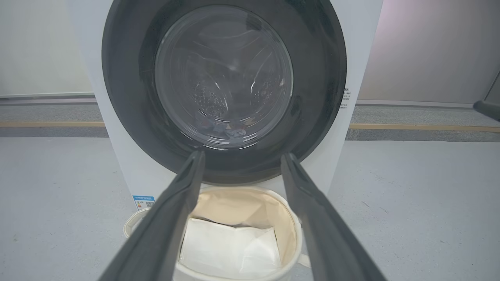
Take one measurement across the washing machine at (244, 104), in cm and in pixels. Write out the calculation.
True span ≈ 59.2 cm
Edge pixels: (98, 104), (354, 104)
Span in the image = 354 - 98 = 256 px
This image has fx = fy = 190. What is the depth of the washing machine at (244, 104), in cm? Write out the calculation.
Depth = focal length × true span / span in the image = 190 × 59.2 / 256 = 43.9 cm
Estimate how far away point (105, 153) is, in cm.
111.4
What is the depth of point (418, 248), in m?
0.586
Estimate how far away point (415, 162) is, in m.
0.989
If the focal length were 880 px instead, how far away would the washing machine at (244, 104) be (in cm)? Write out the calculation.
Depth = focal length × true span / span in the image = 880 × 59.2 / 256 = 203.5 cm
